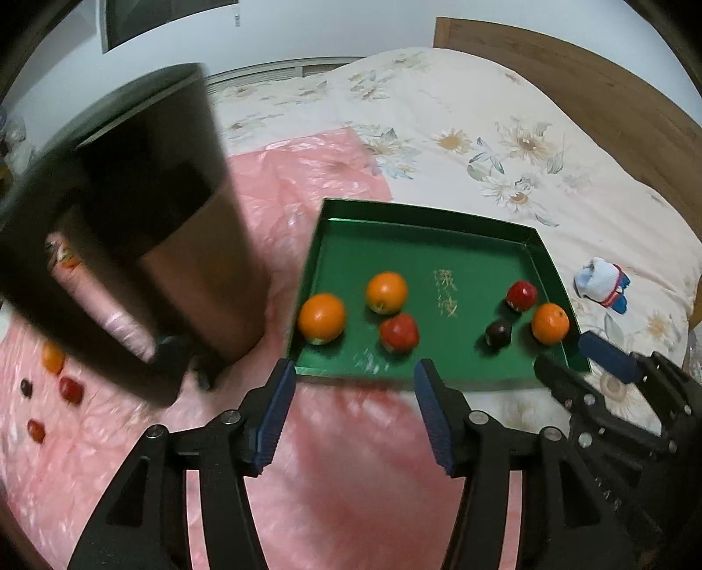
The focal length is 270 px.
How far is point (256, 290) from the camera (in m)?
0.221
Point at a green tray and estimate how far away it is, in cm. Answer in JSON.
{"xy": [459, 264], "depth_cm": 30.0}
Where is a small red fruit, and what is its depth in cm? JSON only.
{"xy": [398, 331], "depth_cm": 21.5}
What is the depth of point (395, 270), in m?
0.290
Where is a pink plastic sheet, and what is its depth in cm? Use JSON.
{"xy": [354, 491], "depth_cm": 15.1}
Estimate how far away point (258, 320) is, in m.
0.229
